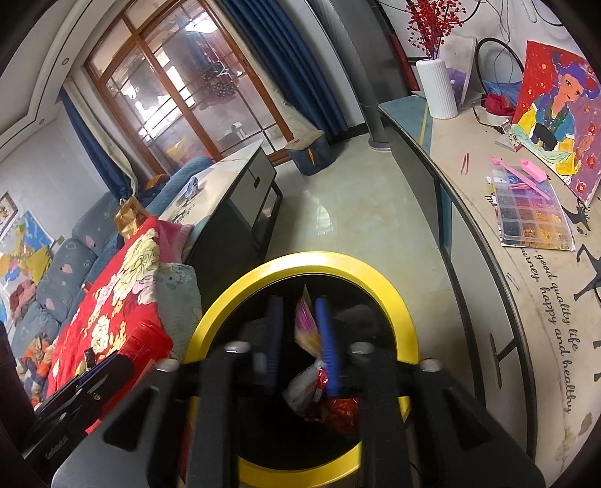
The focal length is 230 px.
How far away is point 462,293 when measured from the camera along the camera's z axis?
0.464 meters

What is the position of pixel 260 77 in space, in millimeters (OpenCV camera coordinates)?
(-287, -1286, 1394)

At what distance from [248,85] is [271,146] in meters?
0.684

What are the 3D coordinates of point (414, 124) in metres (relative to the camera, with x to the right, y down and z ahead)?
(0.362, -0.383, 0.581)

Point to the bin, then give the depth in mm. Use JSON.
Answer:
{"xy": [398, 308], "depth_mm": 183}

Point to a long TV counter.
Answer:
(526,270)

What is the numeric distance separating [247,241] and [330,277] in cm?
85.0

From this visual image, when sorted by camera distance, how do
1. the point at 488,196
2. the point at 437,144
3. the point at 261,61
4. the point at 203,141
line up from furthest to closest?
the point at 203,141 → the point at 261,61 → the point at 437,144 → the point at 488,196

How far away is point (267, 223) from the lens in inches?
51.33

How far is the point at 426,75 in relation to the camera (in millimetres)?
455

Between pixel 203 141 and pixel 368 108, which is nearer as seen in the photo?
pixel 368 108

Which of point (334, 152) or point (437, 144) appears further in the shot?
point (334, 152)

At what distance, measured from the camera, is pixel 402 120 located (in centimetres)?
63.3

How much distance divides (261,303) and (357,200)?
1002 millimetres

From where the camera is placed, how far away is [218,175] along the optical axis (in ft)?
3.932

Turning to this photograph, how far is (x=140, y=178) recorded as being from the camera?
2171 mm

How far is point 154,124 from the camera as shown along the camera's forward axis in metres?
1.975

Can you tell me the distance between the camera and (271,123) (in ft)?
6.486

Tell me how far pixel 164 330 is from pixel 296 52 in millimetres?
1816

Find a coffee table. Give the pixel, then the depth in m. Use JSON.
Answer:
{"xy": [225, 188], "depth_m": 0.968}
